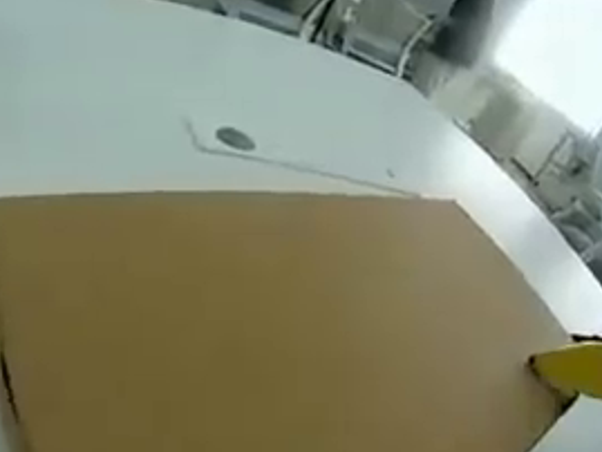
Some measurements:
which nearer pixel (578, 305) vs the plain brown cardboard shoe box at (258, 403) ... plain brown cardboard shoe box at (258, 403)
sensor-to-pixel (117, 359) distance (centimetres) ... 10.5
deeper of pixel (417, 312) and pixel (222, 260) ... pixel (417, 312)
Euclidean the plain brown cardboard shoe box at (258, 403)–pixel (117, 359) (centimetres) ... 3.8
pixel (213, 25) observed depth (centimetres) ... 82.2
range to pixel (359, 135) (centimetres) ... 64.9
range to pixel (392, 142) (centimetres) ... 69.9
line length pixel (222, 260) to pixel (417, 312) (centimetres) ... 8.2
